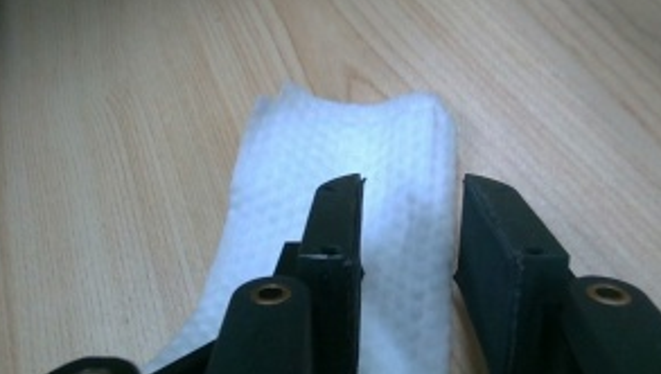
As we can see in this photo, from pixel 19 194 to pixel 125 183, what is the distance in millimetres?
40

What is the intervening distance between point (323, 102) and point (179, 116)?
52mm

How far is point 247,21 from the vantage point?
0.180m

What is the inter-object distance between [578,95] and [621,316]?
0.285 ft

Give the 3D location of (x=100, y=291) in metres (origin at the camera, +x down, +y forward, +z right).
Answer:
(0.030, 0.146, -0.065)

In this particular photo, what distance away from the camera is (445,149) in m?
0.117

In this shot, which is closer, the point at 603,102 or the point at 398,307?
the point at 398,307

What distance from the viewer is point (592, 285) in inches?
2.58

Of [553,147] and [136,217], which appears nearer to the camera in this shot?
[553,147]

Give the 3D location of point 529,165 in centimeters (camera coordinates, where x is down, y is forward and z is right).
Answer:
(-0.6, 12.4, 5.2)

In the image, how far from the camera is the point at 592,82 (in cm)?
12.9

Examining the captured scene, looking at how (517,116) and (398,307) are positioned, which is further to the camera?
(517,116)

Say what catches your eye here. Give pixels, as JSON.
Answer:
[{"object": "paper towel", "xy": [368, 208]}]

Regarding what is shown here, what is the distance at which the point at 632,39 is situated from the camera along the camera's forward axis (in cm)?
13.1

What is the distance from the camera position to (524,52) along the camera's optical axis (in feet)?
0.459

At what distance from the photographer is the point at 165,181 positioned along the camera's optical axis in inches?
6.20

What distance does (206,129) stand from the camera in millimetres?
162

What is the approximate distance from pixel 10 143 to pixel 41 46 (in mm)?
47
